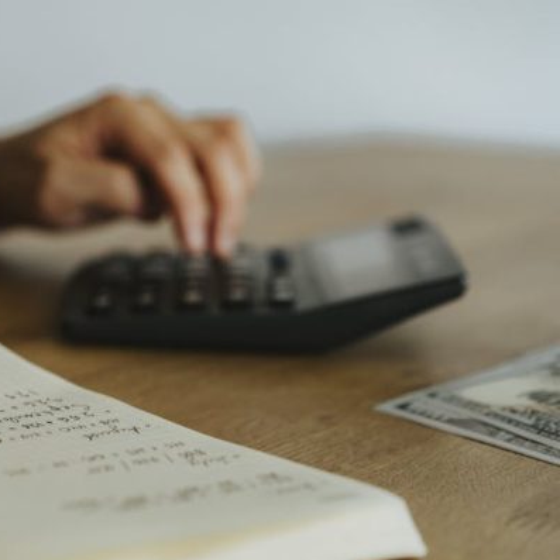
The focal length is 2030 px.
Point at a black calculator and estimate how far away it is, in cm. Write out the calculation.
Position in the image: (267, 292)
Edges: (61, 312), (461, 270)
Apparent size = √((461 - 61)² + (312 - 270)²) = 402 px
Actual size ≈ 14.3 cm
Distance from the camera = focal length × actual size / apparent size = 2030 × 14.3 / 402 = 72.2 cm
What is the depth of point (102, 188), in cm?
82.1
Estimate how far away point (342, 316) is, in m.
0.696
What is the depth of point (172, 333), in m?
0.706
